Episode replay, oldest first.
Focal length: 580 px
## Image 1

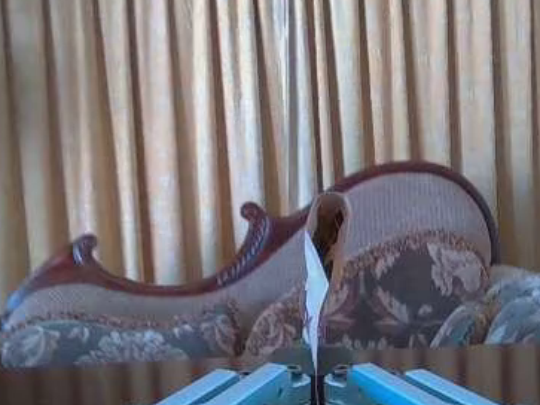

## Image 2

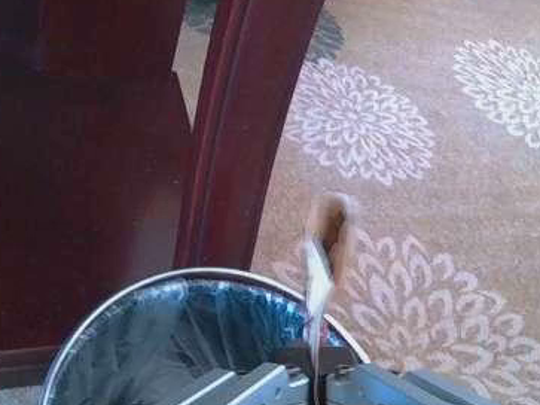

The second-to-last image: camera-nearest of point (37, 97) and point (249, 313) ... point (249, 313)
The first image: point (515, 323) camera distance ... 1.17 m
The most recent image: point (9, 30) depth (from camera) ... 0.73 m
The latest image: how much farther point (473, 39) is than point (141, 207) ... 0.72 m
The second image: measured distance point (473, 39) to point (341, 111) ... 0.56 m
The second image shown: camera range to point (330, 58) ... 1.16 m
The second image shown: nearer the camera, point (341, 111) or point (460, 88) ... point (341, 111)
